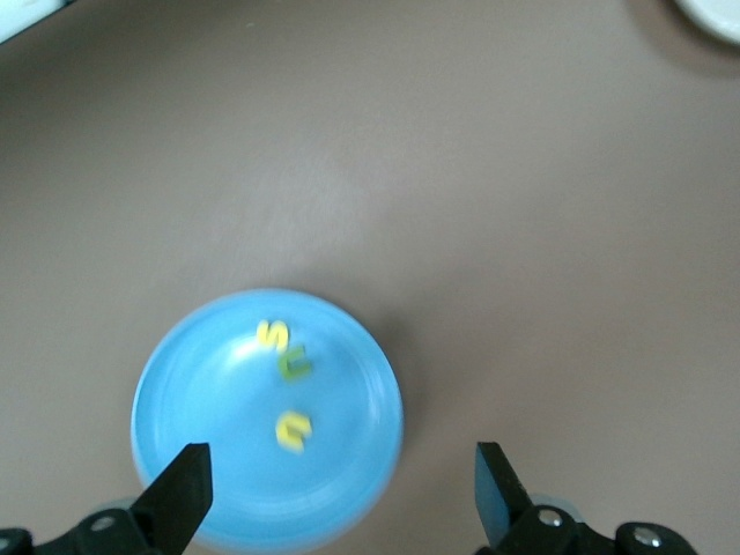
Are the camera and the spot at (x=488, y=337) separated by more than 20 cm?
Yes

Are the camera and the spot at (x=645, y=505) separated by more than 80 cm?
No

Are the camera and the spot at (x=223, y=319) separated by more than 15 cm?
Yes

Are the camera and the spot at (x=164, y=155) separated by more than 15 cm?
Yes

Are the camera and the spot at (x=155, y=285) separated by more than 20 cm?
Yes

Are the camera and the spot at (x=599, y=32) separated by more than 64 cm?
No

